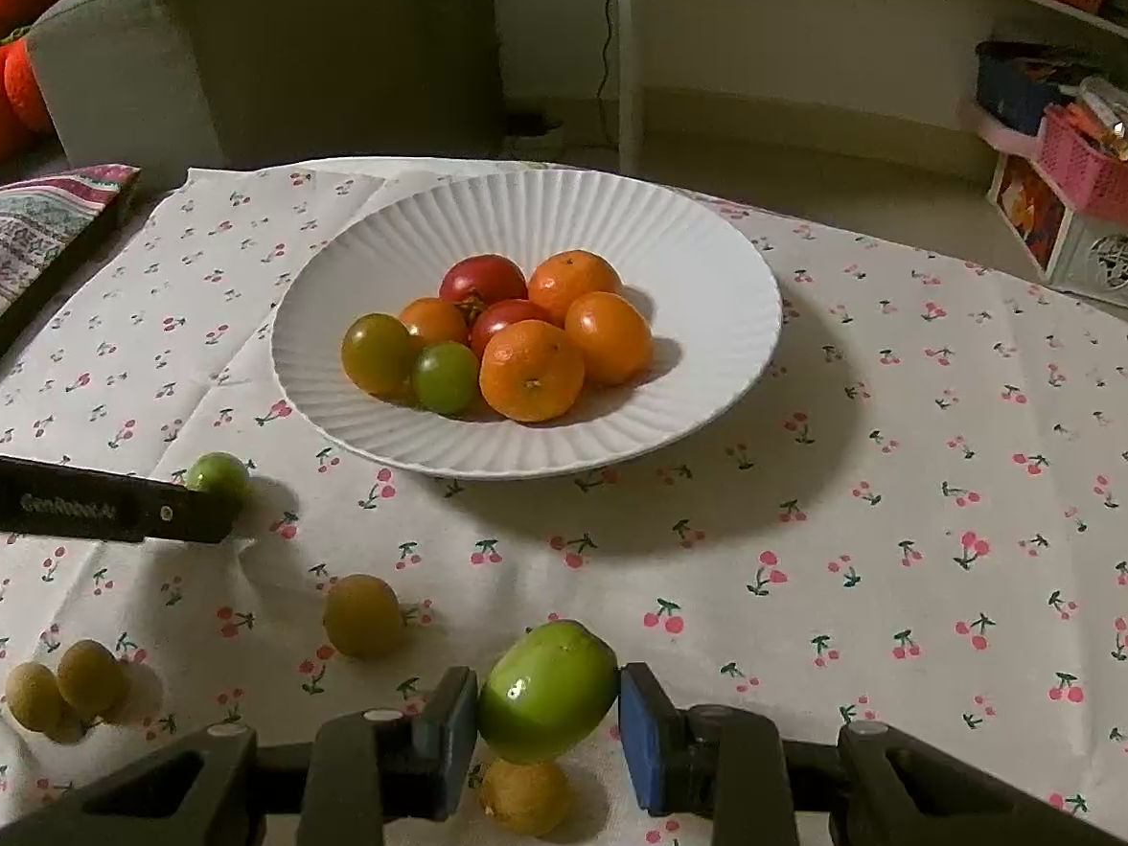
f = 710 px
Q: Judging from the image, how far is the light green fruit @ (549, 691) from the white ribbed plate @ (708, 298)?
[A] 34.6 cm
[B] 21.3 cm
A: [B]
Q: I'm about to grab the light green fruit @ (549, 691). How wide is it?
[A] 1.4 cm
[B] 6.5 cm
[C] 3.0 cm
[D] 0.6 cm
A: [C]
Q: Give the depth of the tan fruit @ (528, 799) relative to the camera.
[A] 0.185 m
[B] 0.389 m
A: [A]
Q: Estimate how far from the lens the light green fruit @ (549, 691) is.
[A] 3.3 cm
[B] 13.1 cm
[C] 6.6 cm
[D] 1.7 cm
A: [B]
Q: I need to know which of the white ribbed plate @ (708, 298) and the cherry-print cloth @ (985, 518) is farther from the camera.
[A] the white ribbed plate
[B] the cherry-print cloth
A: [A]
